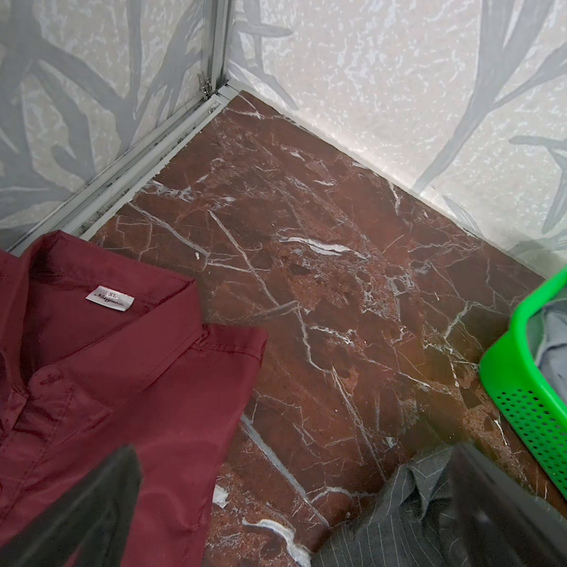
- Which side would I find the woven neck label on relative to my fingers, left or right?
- left
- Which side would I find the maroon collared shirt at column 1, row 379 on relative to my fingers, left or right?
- left
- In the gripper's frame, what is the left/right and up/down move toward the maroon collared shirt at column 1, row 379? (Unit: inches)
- 8.2 in left / 2.8 in down
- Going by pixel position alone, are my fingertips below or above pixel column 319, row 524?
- above
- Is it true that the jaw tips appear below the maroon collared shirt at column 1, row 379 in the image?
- yes
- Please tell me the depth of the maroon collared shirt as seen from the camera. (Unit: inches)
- 8.9 in
